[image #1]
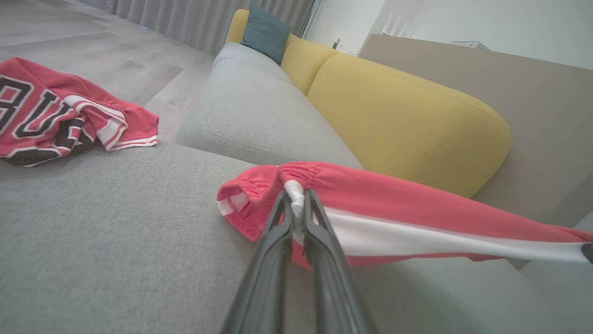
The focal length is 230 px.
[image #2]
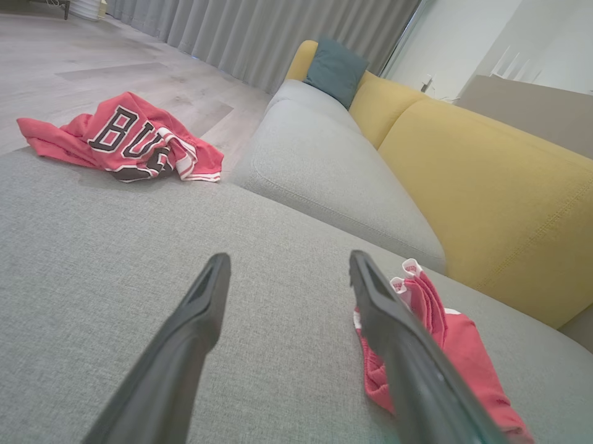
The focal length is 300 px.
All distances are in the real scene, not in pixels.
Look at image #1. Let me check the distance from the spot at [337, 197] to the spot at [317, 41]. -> Around 294.2 cm, point to point.
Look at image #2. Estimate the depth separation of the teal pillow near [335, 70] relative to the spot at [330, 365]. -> Roughly 231.0 cm.
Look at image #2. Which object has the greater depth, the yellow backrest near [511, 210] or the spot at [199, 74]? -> I'd go with the spot at [199, 74].
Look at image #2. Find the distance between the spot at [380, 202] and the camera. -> About 75.0 cm from the camera.
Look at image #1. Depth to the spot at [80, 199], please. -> Roughly 19.4 cm from the viewpoint.
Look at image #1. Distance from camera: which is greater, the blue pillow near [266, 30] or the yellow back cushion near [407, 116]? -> I think the blue pillow.
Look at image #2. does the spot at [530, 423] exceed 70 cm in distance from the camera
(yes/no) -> no
